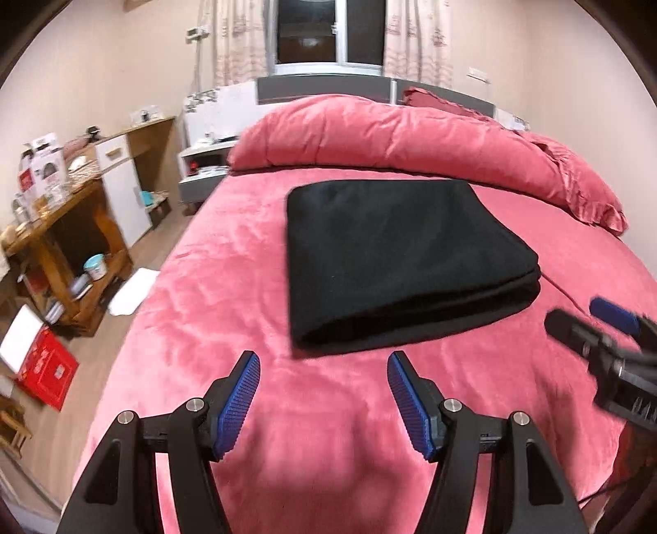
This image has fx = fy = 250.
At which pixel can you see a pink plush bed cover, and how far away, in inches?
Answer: <230, 287>, 11.7 in
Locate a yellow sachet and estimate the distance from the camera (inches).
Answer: no yellow sachet visible
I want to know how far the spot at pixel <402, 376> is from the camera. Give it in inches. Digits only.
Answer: 3.8
